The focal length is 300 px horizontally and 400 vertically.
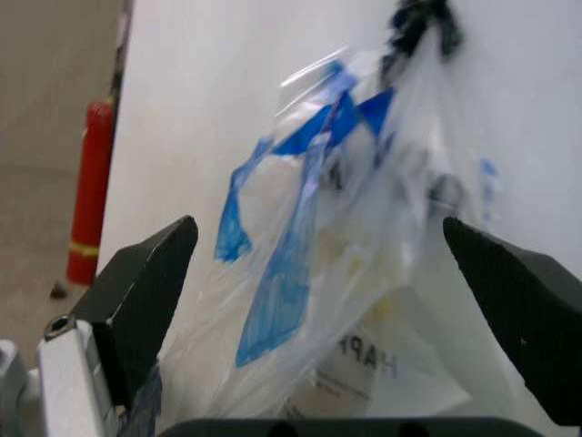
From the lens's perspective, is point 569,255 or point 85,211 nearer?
point 569,255

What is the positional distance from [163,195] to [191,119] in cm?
15.0

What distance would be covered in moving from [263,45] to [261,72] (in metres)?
0.036

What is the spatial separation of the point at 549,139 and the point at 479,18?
4.69 inches

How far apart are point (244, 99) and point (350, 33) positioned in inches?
8.12

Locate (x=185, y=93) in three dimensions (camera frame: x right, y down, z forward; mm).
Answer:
(-217, -208, 636)

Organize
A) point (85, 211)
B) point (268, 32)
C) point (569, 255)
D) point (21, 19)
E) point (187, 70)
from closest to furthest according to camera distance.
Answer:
point (569, 255) → point (268, 32) → point (187, 70) → point (85, 211) → point (21, 19)

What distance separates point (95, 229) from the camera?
89.8 cm

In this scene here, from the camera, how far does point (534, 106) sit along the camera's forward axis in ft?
0.912

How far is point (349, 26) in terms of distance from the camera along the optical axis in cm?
40.3

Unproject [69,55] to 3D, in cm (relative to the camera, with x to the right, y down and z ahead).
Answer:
(-133.9, -76.6, 180.1)

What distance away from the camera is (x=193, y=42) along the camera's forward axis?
628 millimetres

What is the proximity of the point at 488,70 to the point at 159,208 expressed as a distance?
0.636 m

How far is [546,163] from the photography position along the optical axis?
0.888 feet

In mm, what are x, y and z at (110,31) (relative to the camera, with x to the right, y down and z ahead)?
(-1141, -924, 1892)

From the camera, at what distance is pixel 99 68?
1.891m

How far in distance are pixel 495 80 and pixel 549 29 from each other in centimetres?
5.0

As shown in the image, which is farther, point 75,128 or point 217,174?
point 75,128

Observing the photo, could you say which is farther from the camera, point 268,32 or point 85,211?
point 85,211

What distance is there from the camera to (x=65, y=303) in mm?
820

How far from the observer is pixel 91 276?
916 millimetres

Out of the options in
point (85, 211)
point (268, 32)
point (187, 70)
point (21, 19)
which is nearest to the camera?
point (268, 32)

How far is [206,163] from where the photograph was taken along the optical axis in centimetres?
57.9
